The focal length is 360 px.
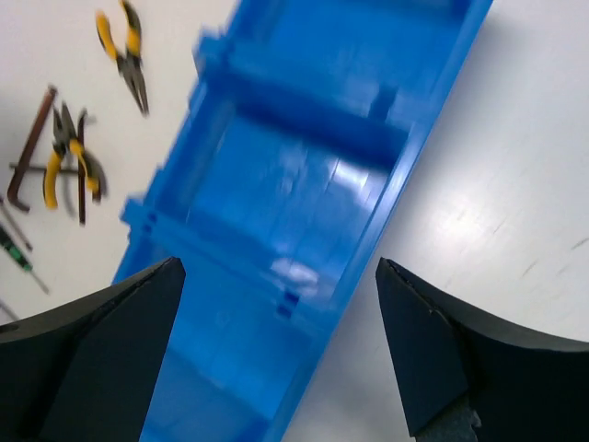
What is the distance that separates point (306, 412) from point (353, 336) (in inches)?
3.49

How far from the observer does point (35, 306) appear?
477 mm

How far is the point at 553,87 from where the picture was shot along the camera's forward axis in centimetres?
30.7

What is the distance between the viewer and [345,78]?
0.261 meters

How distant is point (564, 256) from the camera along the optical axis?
0.291 metres

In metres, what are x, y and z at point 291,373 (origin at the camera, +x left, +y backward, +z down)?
(0.003, -0.353, 0.144)

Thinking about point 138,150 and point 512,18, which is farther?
point 138,150

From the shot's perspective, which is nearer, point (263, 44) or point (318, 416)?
point (318, 416)

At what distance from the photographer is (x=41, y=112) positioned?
50.8 centimetres

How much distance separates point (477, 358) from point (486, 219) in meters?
0.277

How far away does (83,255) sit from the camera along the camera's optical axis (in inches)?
18.07

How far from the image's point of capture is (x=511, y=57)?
0.320 meters

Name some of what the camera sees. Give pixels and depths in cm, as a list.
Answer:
- bin (285, 184): 37.6 cm

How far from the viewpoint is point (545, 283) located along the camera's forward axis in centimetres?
29.3

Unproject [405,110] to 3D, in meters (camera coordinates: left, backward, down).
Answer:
(-0.075, -0.243, -0.078)

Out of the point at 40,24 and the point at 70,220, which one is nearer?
the point at 70,220

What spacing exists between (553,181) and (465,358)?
0.296m

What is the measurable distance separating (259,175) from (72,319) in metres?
0.314
